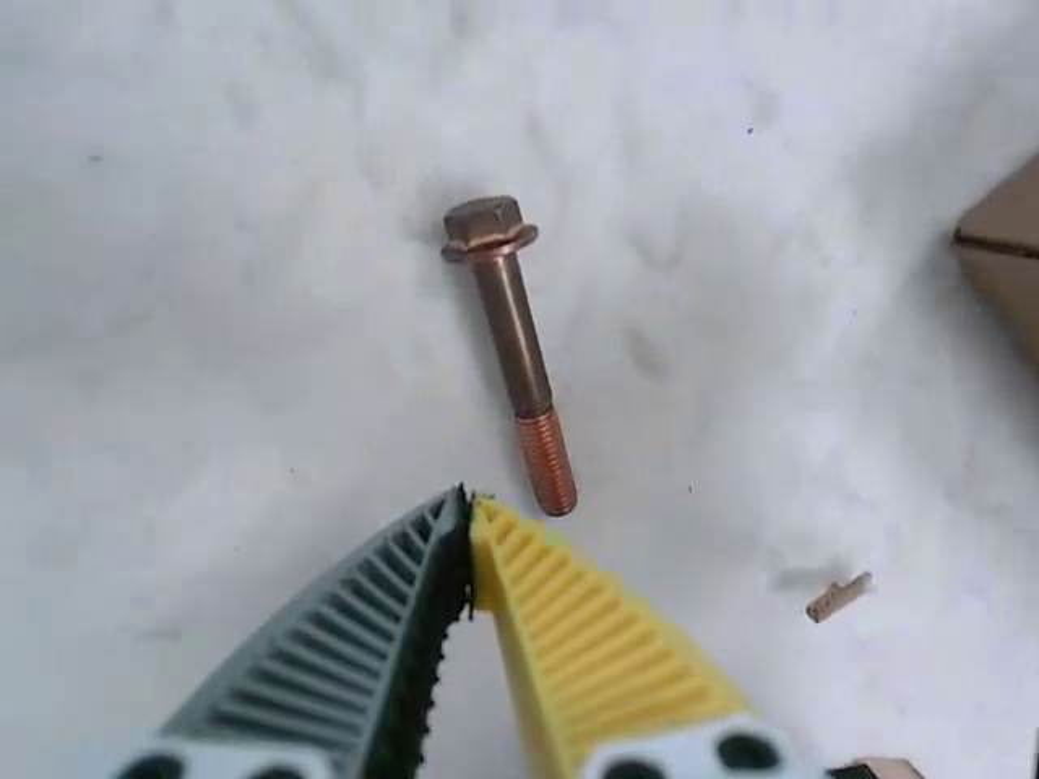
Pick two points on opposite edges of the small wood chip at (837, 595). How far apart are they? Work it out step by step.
Real span ≈ 2.0 cm
Edges: (807, 616), (871, 573)
Apparent span = √((871 - 807)² + (616 - 573)²) = 77 px
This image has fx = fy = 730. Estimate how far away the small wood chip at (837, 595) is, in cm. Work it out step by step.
Distance from the camera = focal length × real span / apparent span = 730 × 2.0 / 77 = 19.0 cm
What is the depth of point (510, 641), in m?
0.096
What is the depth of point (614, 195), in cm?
16.7
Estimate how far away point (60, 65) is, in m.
0.156
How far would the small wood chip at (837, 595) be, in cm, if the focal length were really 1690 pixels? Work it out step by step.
Distance from the camera = focal length × real span / apparent span = 1690 × 2.0 / 77 = 43.9 cm
